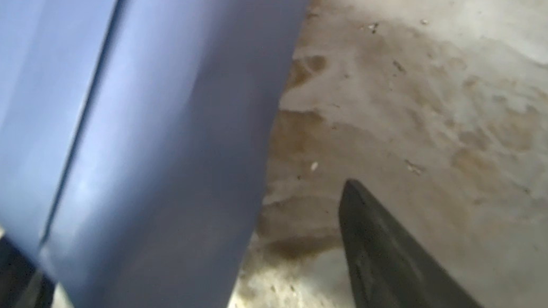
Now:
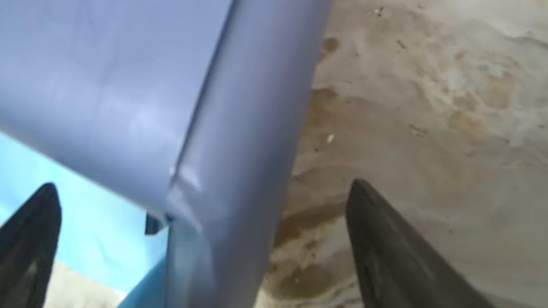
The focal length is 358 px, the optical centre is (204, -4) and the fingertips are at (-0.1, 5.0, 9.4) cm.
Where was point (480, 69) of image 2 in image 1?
[495, 101]
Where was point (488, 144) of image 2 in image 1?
[502, 192]
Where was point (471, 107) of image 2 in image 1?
[482, 145]
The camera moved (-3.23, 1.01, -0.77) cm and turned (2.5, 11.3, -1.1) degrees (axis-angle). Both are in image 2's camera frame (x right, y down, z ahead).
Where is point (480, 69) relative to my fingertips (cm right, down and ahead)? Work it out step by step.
In image 1: (495, 101)
Lens distortion: small
With the camera's turn undone = (495, 101) rotated by (-2.5, -11.3, 1.1) degrees = (394, 108)
Disparity in x = 394 − 480 = -86 px
Pixels from centre = 394 − 204 = 190 px
Depth = (focal length × move right − pixels from centre × move ahead) ÷ disparity = (358 × (-3.23) − 190 × (-0.77)) ÷ (-86) = (-1156.34 − (-146.3)) ÷ (-86) = -1010.04 ÷ (-86) = 11.7 cm
Right of the camera = (x − centre x) × depth ÷ focal length = (480 − 204) × 11.7 ÷ 358 = 9.0 cm
Down from the camera = (y − centre y) × depth ÷ focal length = (69 − (-4)) × 11.7 ÷ 358 = 2.4 cm
From the fingertips = (right, down, depth) − fingertips = (9.0, 2.4, 11.7) − (-0.1, 5.0, 9.4) = (9.1, -2.6, 2.3) cm
Would the fingertips close on that exact spot? no
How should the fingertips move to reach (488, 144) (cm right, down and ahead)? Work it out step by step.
In image 1: (502, 192)
Lens distortion: small
With the camera's turn undone = (502, 192) rotated by (-2.5, -11.3, 1.1) degrees = (400, 191)
Disparity in x = 400 − 488 = -88 px
Pixels from centre = 400 − 204 = 196 px
Depth = (focal length × move right − pixels from centre × move ahead) ÷ disparity = (358 × (-3.23) − 196 × (-0.77)) ÷ (-88) = (-1156.34 − (-150.92)) ÷ (-88) = -1005.42 ÷ (-88) = 11.4 cm
Right of the camera ≈ 9.1 cm
Down from the camera ≈ 4.5 cm
From the fingertips = (right, down, depth) − fingertips = (9.1, 4.5, 11.4) − (-0.1, 5.0, 9.4) = (9.2, -0.5, 2.0) cm
Would the fingertips close on that exact spot? no
